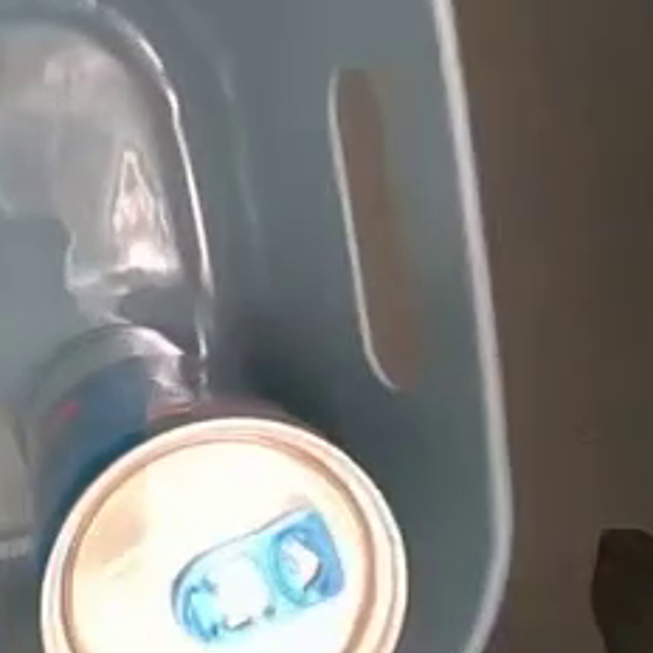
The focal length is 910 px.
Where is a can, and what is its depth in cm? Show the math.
Position in the image: (220, 541)
Edge pixels: (41, 560), (398, 530)
Size in pixels = sqrt((398 - 41)^2 + (560 - 530)^2) = 358 px
Physical size: about 5.3 cm
Distance = focal length * physical size / size in pixels = 910 * 5.3 / 358 = 13.5 cm
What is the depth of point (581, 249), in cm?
28.3
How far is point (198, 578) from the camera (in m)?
0.130
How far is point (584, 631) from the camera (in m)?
0.308
